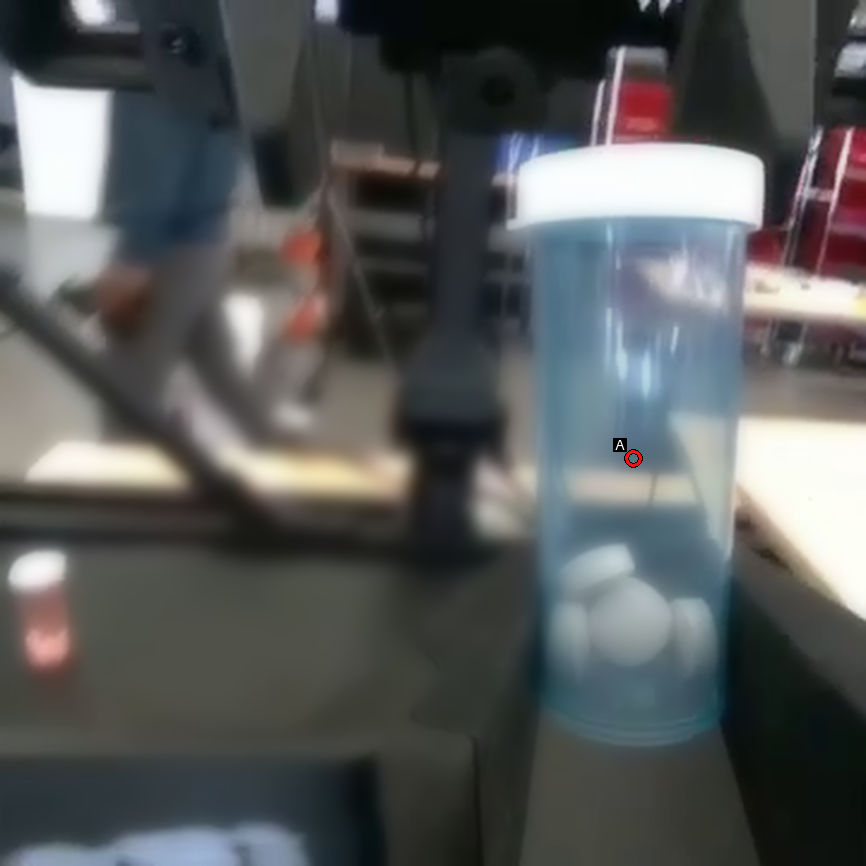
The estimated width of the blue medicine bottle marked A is 0.9 inches.
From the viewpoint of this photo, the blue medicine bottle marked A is 3.4 inches away.
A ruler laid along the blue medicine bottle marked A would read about 2.6 inches.
